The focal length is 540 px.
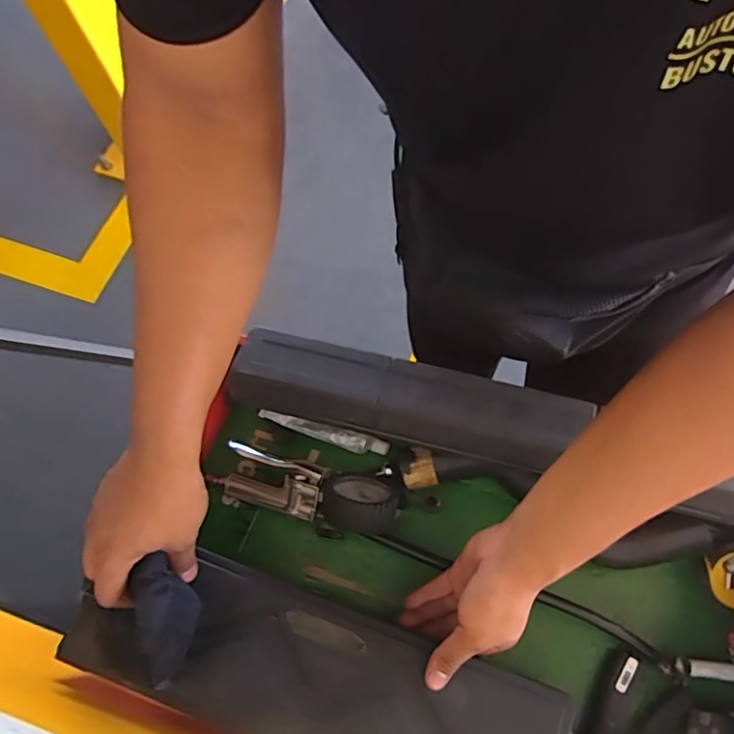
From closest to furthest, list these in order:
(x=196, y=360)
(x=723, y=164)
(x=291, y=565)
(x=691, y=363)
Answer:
(x=723, y=164)
(x=691, y=363)
(x=196, y=360)
(x=291, y=565)

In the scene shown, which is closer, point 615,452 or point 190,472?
point 615,452

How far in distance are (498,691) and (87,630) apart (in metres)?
0.35

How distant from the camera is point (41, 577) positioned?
1.21m

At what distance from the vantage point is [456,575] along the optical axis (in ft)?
1.50

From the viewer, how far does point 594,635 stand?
1.644ft

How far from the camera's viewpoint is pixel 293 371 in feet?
1.65

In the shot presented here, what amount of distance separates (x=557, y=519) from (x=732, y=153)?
23.8cm

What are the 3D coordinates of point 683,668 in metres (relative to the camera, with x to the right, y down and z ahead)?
(0.293, 0.281, 0.453)

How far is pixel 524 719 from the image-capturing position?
412 millimetres

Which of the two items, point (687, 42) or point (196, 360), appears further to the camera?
point (196, 360)

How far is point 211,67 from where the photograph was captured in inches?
12.93

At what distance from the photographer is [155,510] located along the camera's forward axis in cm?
41.1

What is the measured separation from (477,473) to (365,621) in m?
0.18

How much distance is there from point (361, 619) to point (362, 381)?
8.25 inches

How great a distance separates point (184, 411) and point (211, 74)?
0.21 m

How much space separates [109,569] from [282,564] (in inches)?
7.31

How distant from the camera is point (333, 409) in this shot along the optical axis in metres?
0.51

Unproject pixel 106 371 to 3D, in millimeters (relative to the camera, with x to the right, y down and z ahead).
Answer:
(-645, 22, 1455)

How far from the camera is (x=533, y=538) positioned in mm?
373

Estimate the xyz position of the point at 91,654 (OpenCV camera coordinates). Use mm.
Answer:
(-226, 240, 458)

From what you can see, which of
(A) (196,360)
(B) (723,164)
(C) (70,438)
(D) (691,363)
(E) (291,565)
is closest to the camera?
(B) (723,164)

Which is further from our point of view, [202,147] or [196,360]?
[196,360]
